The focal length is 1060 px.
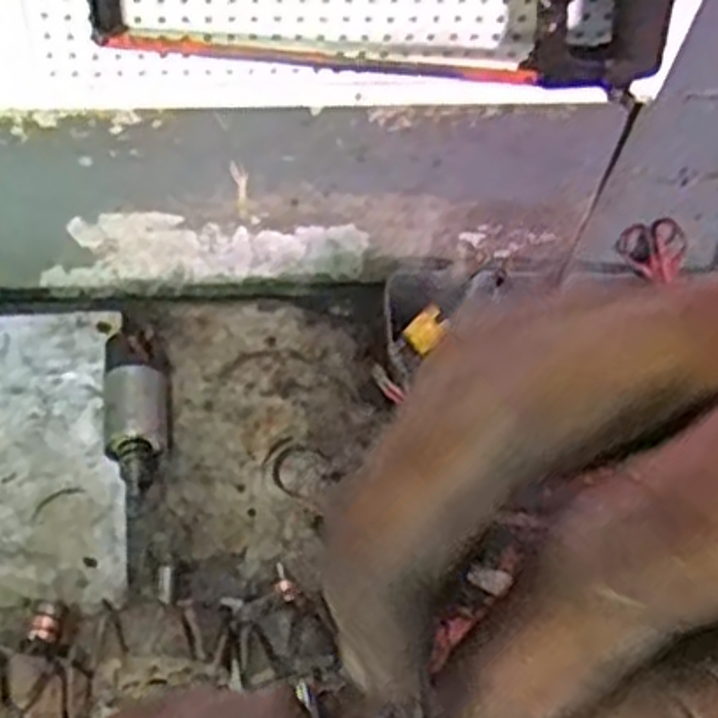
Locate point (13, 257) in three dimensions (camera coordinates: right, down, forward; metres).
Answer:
(-0.336, -0.099, 1.019)

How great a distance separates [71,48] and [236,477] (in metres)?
0.374

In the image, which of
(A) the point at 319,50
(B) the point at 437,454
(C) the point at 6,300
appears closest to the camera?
(B) the point at 437,454

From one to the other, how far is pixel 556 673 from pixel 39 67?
29.08 inches

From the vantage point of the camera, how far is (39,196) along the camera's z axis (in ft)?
3.145

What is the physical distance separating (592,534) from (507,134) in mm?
848

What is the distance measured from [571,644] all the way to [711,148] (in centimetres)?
93.6

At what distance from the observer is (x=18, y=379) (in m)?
0.967

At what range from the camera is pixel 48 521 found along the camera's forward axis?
88.8 cm

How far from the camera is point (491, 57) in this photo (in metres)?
0.821

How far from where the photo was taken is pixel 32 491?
90.6cm

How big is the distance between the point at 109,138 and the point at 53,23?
0.540 ft

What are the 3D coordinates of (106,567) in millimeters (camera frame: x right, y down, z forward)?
(-211, 174, 862)

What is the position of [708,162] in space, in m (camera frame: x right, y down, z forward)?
(0.319, -0.178, 1.015)

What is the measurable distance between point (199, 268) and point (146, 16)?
0.345 meters

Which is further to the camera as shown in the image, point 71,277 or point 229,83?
point 71,277

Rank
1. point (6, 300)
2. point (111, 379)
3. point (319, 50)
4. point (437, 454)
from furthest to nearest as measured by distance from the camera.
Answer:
point (6, 300), point (111, 379), point (319, 50), point (437, 454)

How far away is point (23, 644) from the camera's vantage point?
730 mm

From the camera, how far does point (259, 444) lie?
3.105 ft

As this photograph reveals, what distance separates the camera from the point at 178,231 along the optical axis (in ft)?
3.330

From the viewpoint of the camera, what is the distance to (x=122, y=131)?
0.902 metres

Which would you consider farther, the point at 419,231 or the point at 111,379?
the point at 419,231

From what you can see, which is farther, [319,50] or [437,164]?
[437,164]
